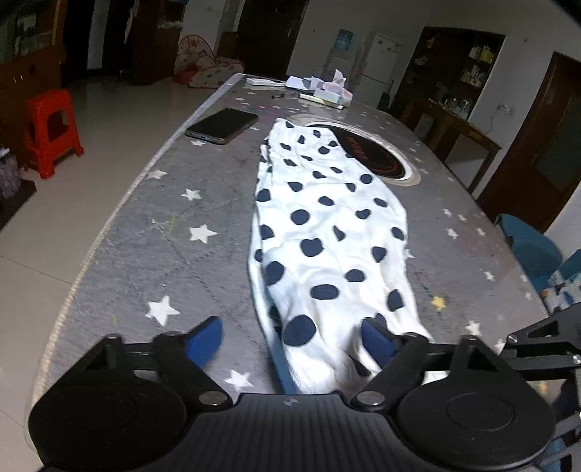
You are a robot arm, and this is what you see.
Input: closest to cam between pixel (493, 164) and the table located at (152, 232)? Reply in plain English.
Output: The table located at (152, 232), by the look of it.
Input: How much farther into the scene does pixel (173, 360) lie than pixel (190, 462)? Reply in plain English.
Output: Close to 4.0 cm.
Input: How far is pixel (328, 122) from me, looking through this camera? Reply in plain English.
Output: Approximately 63.9 cm.
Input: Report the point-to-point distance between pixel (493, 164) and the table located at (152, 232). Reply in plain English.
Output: About 289.4 cm.
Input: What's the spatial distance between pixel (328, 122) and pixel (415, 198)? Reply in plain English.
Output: That's roughly 33.4 cm.
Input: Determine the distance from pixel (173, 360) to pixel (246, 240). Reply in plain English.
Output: Best guess: 18.8 cm.
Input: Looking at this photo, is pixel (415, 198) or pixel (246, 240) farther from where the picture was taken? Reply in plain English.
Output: Pixel (415, 198) is more distant.
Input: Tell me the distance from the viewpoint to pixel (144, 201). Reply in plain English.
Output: 26.1 cm from the camera.
